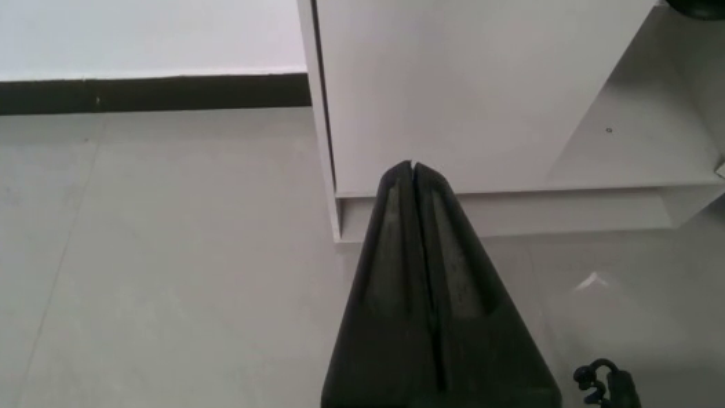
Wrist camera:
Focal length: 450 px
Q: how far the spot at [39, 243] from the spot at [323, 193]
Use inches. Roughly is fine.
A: 14 in
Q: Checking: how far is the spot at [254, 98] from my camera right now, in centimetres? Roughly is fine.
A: 66 cm
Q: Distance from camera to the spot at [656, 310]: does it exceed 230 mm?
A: Yes
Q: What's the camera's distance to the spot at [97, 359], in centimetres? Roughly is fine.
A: 50 cm
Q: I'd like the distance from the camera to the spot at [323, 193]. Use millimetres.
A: 606 mm
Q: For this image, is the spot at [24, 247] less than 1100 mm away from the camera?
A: Yes
